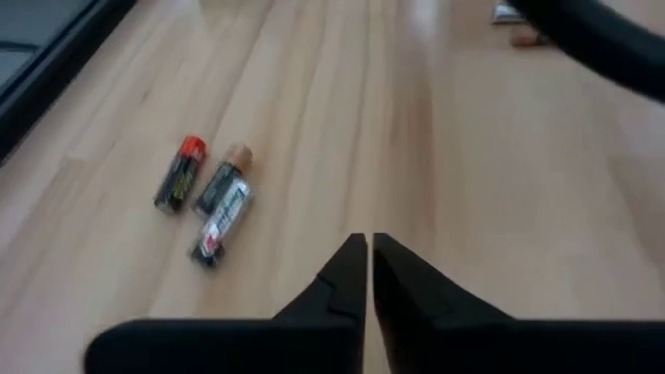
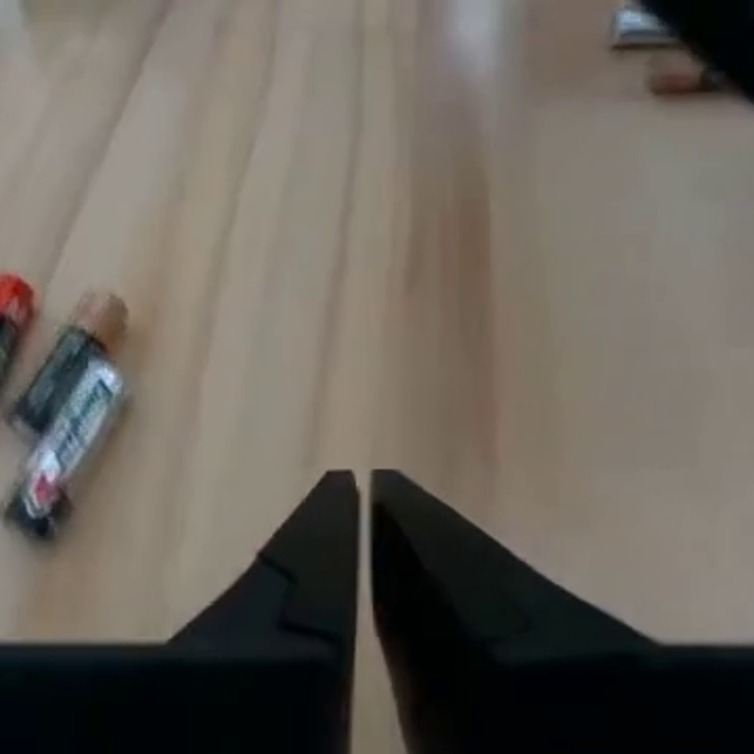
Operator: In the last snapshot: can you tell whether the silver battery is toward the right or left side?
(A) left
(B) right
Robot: A
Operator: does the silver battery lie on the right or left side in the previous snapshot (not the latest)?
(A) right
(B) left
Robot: B
